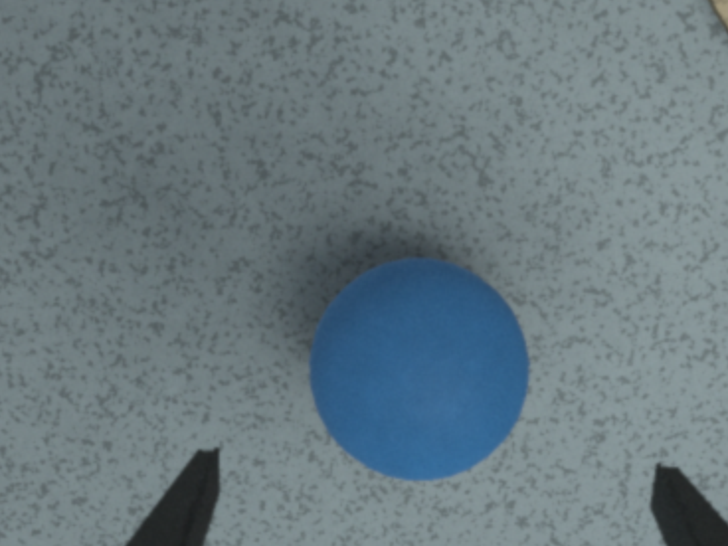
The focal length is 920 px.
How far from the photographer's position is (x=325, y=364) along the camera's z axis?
0.19 meters

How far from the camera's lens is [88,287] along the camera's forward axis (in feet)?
0.73

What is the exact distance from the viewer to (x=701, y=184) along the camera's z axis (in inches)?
8.31

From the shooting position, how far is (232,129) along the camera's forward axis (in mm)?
210

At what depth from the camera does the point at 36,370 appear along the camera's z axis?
0.23 m

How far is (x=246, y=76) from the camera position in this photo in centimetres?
20.5

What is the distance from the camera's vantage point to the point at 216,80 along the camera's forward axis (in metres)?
0.21

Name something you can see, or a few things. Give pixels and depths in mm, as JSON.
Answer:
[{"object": "ball", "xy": [418, 368], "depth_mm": 179}]

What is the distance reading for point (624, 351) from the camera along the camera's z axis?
0.742 feet

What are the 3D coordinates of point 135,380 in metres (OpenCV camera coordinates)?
(-0.057, 0.027, 0.232)

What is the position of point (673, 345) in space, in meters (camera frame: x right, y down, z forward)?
(0.076, 0.018, 0.225)
